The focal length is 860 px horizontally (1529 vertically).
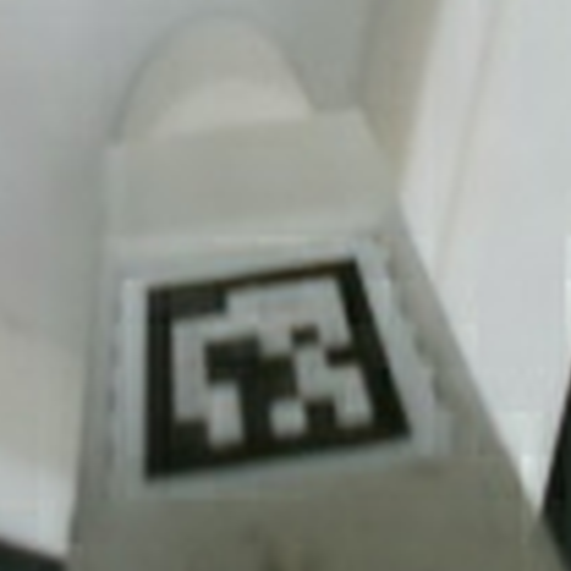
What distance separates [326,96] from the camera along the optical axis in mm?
139

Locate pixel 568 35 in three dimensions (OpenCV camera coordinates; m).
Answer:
(0.036, -0.018, 0.113)

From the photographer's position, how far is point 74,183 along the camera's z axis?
0.14 metres

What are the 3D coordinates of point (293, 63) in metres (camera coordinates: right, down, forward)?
(0.001, -0.020, 0.137)

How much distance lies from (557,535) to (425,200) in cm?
6.3

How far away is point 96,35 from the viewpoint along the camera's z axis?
0.13m

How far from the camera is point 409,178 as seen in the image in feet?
0.38

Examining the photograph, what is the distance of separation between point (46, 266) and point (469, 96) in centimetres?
6.7

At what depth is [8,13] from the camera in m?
0.13

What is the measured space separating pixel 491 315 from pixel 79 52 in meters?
0.07

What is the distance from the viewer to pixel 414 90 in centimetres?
11.5

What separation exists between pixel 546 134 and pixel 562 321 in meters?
0.01

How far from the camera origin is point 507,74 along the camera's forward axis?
0.11 m

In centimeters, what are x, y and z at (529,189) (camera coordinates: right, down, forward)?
(3.2, -0.7, 11.7)

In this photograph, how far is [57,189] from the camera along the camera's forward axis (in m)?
0.14

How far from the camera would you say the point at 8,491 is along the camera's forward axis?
4.59 inches
